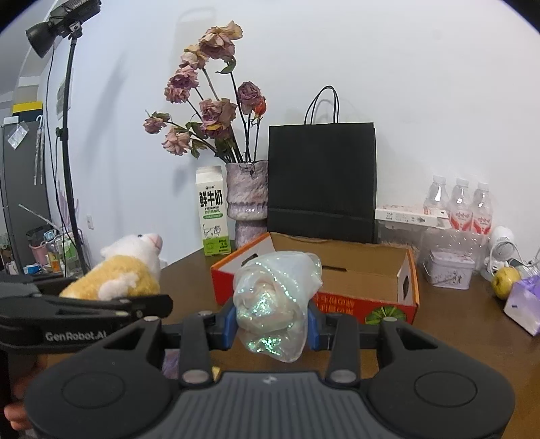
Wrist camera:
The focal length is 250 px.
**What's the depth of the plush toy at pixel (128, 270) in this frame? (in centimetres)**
Its depth is about 16.1 cm.

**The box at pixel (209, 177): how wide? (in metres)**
0.072 m wide.

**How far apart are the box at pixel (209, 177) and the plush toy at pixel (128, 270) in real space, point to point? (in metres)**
approx 0.499 m

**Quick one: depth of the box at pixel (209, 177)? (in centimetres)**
That's 61.9 cm.

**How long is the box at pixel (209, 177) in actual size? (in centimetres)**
It's about 23.6 cm long.

